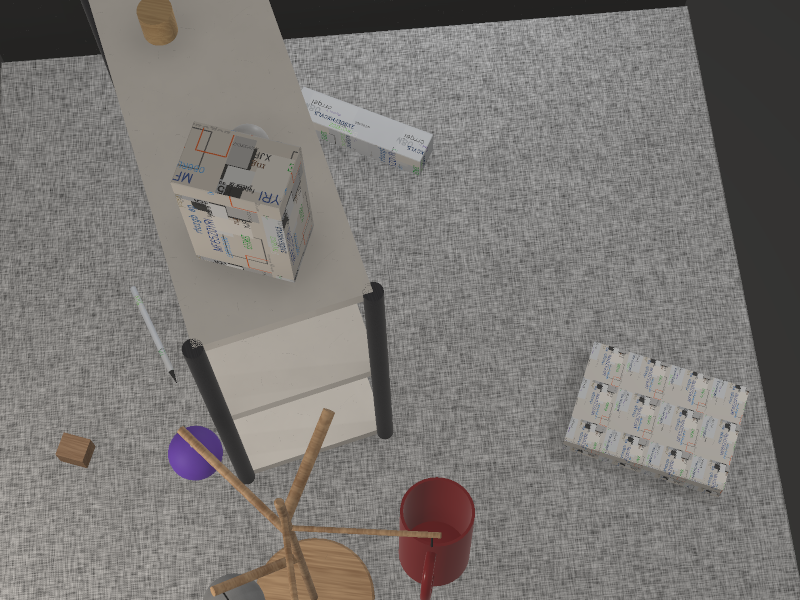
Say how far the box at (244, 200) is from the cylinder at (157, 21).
Approx. 31 centimeters.

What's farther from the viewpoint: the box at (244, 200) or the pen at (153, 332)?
The pen.

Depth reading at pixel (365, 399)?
Approx. 175 centimeters.

